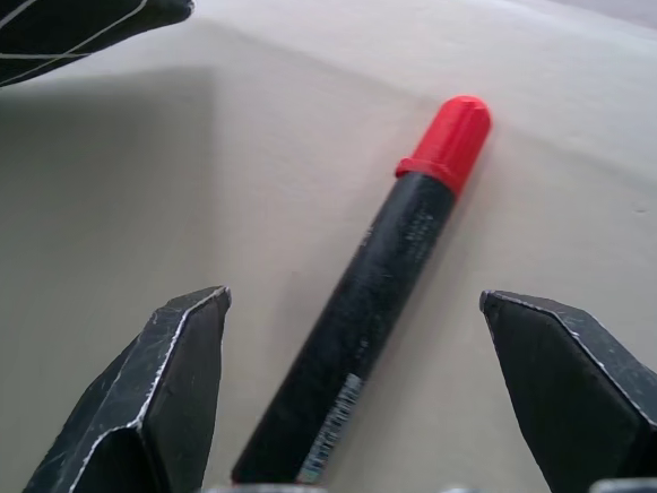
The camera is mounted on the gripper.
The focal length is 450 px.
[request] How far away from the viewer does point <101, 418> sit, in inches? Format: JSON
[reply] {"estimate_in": 2.2}
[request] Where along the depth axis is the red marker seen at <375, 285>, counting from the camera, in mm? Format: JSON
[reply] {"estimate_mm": 114}
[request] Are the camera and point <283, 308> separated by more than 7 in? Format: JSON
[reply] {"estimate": false}
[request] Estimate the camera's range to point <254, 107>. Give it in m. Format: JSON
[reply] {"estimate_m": 0.154}
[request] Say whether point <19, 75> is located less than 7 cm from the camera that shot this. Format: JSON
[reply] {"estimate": false}
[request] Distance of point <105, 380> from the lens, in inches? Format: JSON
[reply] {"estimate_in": 2.5}
